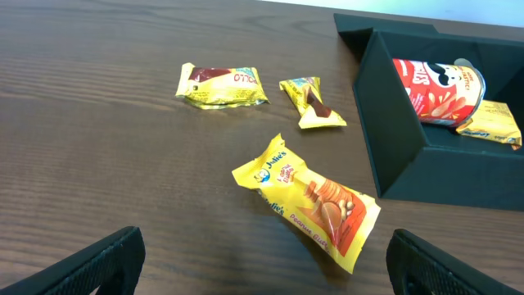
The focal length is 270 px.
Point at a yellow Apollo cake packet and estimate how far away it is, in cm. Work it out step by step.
Pixel: (214, 87)
Edges: (178, 84), (262, 90)
Apparent span = sqrt((262 - 178)^2 + (90 - 84)^2) = 84 px
Real span: about 9.7 cm
Distance = focal length * real span / apparent span = 270 * 9.7 / 84 = 31.2 cm
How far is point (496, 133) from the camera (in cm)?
29.9
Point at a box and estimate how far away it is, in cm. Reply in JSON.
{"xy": [435, 166], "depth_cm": 20.8}
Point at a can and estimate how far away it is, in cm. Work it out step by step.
Pixel: (444, 87)
Edges: (434, 123), (440, 64)
Apparent span = sqrt((440 - 434)^2 + (123 - 64)^2) = 59 px
Real span: about 6.3 cm
Distance = focal length * real span / apparent span = 270 * 6.3 / 59 = 28.8 cm
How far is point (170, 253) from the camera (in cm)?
20.7
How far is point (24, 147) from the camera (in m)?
0.26
